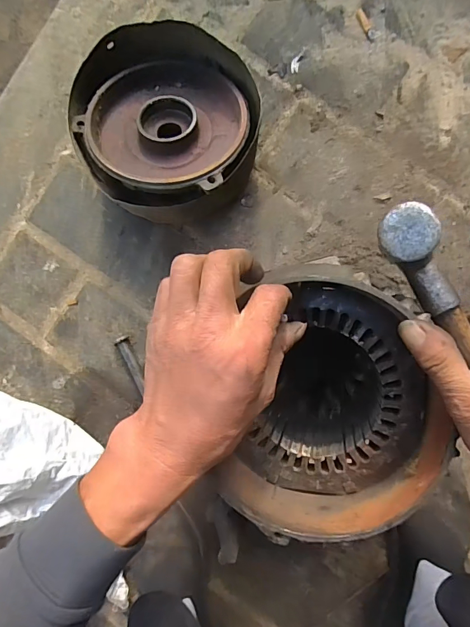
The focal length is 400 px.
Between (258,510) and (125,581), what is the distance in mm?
362

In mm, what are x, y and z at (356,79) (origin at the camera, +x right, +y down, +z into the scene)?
(169, -327, 556)

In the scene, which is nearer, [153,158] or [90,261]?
[153,158]

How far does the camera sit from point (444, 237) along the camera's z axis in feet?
1.806

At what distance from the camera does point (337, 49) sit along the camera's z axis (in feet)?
1.831

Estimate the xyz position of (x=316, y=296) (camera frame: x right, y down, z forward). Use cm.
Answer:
(7.1, -1.4, 34.5)

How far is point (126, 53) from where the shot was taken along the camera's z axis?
488 mm

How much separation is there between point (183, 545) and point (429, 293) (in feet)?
1.446

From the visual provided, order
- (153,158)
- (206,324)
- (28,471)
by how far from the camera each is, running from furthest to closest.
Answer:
(153,158)
(28,471)
(206,324)

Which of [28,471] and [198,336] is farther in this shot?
[28,471]

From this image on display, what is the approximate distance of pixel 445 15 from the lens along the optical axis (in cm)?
55.2

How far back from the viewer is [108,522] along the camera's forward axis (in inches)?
9.46

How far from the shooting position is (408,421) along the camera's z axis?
0.336 meters

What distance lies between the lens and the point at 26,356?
0.589 m

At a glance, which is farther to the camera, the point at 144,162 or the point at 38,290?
the point at 38,290

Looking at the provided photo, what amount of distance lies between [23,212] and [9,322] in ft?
0.545

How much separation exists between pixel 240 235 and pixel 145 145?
0.170m

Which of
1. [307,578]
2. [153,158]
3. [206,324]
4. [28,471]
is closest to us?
[206,324]

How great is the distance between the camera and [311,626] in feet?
1.817

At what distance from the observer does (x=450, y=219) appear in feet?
1.802

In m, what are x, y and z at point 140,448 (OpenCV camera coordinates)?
(-0.060, 0.085, 0.251)

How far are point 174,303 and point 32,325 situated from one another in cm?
42.8

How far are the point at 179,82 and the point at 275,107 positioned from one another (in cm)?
13.8
